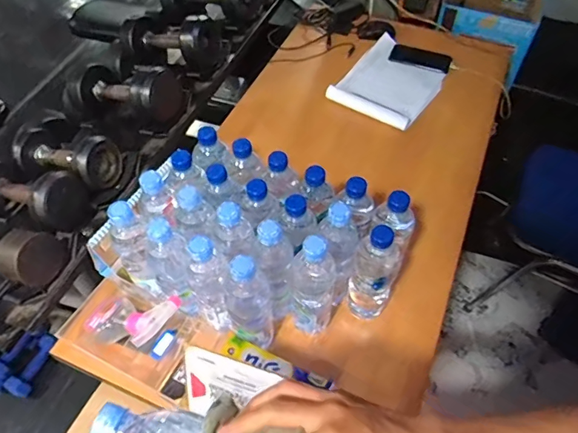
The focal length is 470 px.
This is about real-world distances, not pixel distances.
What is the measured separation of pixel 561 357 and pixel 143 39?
1.727 metres

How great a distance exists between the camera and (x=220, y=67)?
3.970 feet

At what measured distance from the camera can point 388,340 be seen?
81.0cm

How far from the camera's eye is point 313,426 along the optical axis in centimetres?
34.2

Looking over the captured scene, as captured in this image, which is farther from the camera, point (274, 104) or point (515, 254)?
point (515, 254)

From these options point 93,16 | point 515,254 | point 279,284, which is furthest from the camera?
point 93,16

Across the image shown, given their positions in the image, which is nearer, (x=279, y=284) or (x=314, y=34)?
(x=279, y=284)

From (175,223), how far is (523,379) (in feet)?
4.751

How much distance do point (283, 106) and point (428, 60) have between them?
0.485 m

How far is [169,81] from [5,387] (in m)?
1.221

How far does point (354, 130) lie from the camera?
1.137m

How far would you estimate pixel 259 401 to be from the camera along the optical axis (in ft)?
1.245

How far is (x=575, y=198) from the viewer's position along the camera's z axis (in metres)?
1.608

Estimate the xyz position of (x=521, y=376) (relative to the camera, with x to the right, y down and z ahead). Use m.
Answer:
(0.809, 0.558, 1.621)

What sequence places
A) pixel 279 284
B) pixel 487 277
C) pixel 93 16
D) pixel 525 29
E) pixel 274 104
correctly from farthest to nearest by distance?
pixel 93 16, pixel 487 277, pixel 525 29, pixel 274 104, pixel 279 284

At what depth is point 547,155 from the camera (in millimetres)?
1522

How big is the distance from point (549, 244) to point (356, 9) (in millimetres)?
1097

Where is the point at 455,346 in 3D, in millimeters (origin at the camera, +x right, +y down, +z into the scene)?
(601, 468, 1675)

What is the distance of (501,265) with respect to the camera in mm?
1876

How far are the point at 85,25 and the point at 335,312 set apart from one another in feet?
7.873

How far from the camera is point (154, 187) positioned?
70.3 centimetres

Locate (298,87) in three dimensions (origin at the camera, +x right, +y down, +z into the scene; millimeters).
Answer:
(25, -344, 1245)
